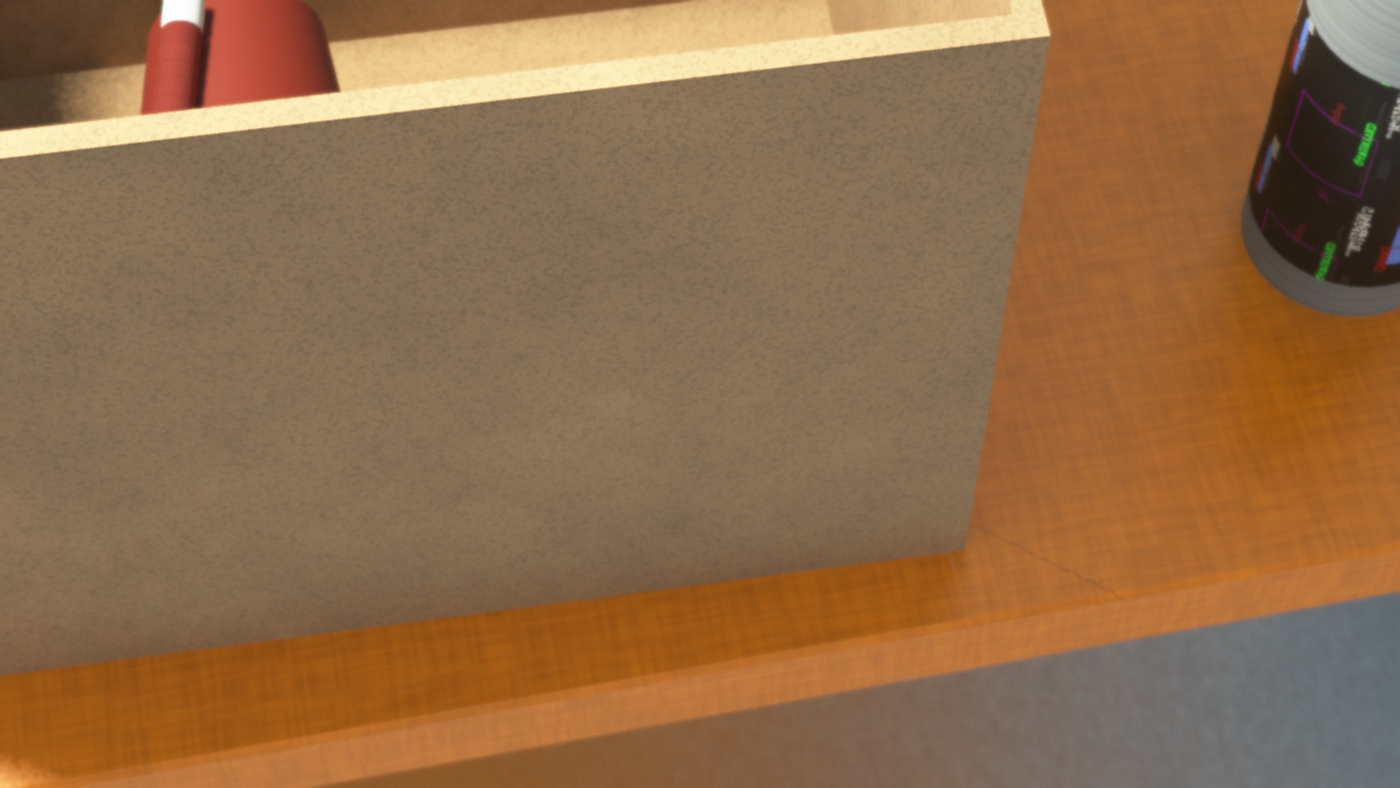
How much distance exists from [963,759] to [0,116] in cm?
73.7

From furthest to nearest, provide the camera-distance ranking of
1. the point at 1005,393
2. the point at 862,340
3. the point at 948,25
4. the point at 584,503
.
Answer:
the point at 1005,393
the point at 584,503
the point at 862,340
the point at 948,25

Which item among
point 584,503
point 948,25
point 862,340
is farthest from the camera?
point 584,503

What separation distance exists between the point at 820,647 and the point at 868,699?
2.323ft

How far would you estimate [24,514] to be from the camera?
2.152 ft

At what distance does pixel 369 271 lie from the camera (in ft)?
1.935

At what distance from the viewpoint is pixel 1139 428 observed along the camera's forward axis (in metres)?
0.761

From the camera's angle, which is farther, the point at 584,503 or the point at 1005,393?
the point at 1005,393

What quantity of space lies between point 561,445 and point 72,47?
0.240 meters

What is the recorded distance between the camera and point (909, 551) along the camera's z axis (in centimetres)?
73.8

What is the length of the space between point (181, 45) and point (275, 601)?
0.494 feet

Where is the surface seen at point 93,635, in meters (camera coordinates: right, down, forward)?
(-0.156, 0.062, 0.713)

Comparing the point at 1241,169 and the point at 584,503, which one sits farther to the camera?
the point at 1241,169

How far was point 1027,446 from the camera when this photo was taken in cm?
75.8

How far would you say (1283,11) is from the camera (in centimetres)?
83.6

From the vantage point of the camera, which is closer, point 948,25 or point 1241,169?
point 948,25

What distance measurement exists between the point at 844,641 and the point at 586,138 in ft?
0.700

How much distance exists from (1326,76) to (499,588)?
25.0cm

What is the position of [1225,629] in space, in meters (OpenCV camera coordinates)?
(0.274, 0.123, 1.448)

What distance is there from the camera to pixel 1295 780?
1404 millimetres

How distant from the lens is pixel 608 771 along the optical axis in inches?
55.43

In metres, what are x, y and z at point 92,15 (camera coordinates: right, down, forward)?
(-0.176, -0.109, 0.802)

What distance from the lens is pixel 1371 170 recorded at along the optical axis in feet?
2.367
